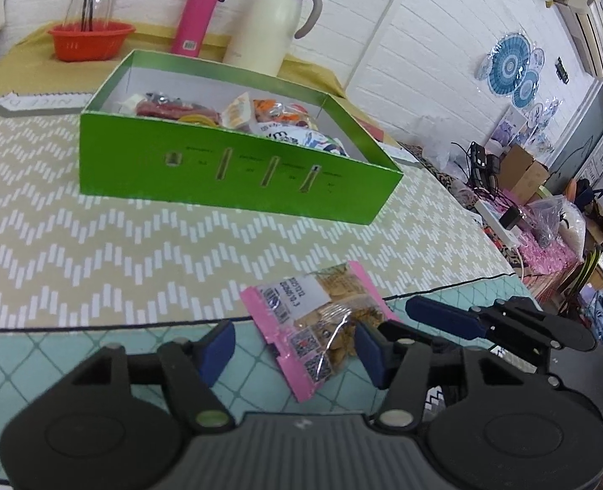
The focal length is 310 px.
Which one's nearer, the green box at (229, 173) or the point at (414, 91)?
green box at (229, 173)
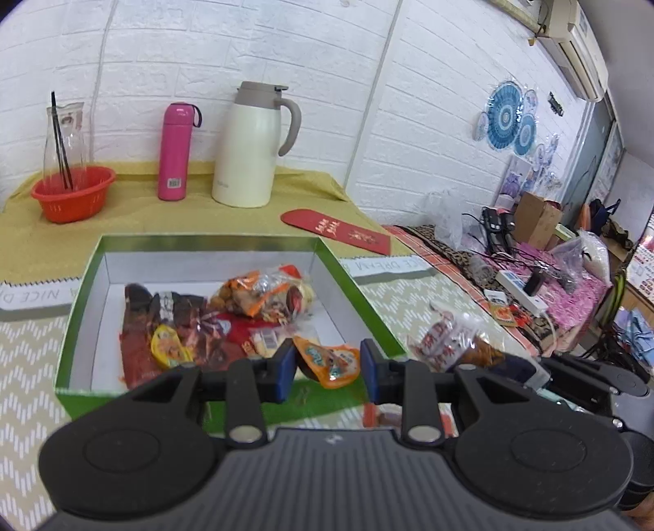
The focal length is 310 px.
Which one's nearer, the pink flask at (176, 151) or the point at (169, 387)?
point at (169, 387)
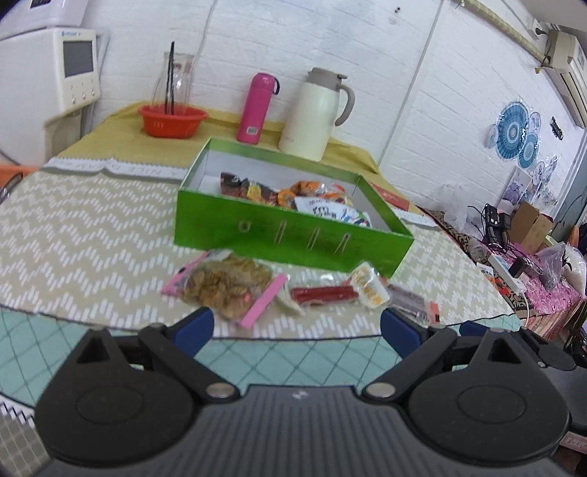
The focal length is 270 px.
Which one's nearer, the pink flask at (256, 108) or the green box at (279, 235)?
green box
